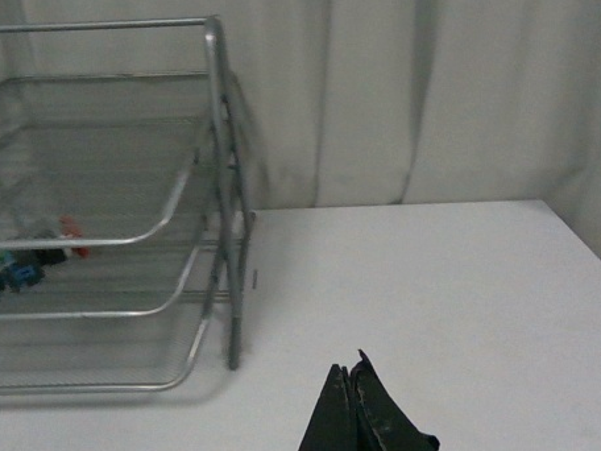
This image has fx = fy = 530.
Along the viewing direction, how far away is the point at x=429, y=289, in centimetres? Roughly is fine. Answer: 56cm
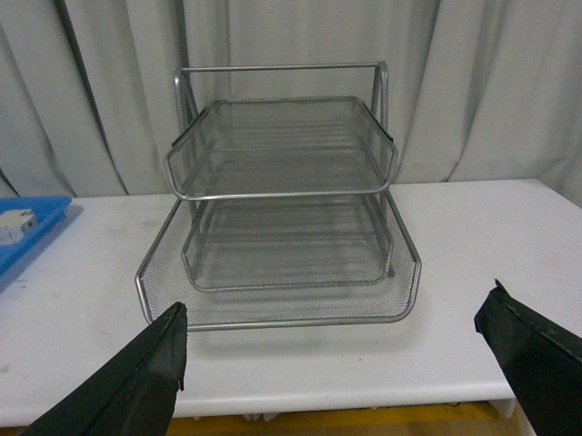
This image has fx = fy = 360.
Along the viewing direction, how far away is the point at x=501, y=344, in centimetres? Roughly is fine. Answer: 9cm
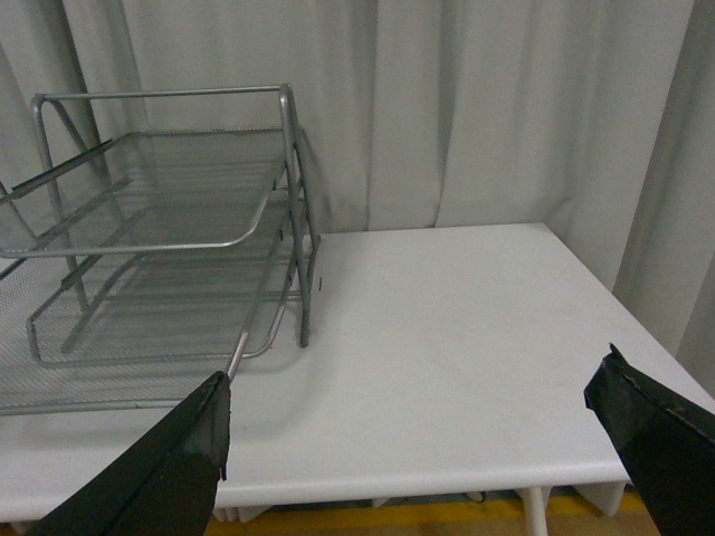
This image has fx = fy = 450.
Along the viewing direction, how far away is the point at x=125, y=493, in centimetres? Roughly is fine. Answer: 7cm
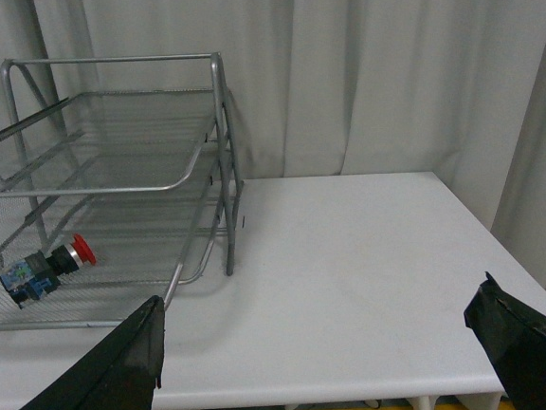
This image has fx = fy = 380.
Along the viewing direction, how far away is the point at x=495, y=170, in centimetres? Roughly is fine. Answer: 68cm
